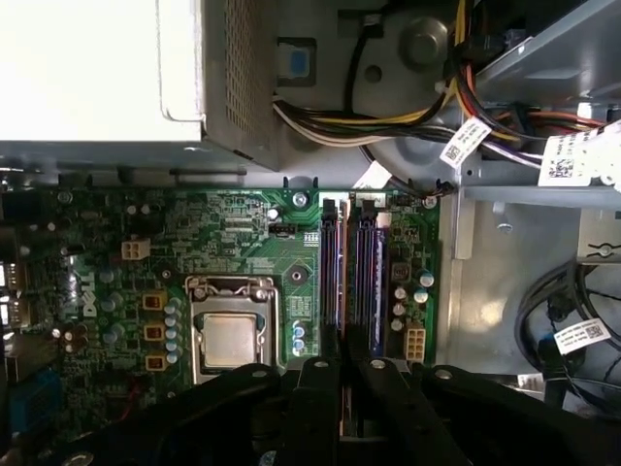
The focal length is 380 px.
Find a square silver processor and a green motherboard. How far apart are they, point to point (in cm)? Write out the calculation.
Square silver processor: pixel (229, 334), depth ≈ 22.0 cm
Green motherboard: pixel (156, 290), depth ≈ 22.1 cm
Gap in the image plane ≈ 4.9 cm
Depth gap = 22.1 - 22.0 = 0.1 cm
Total distance = √(gap in the image plane² + depth gap²) = √(4.9² + 0.1²) = 4.9 cm
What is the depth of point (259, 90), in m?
0.145
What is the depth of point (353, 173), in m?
0.220
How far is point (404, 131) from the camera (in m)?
0.207
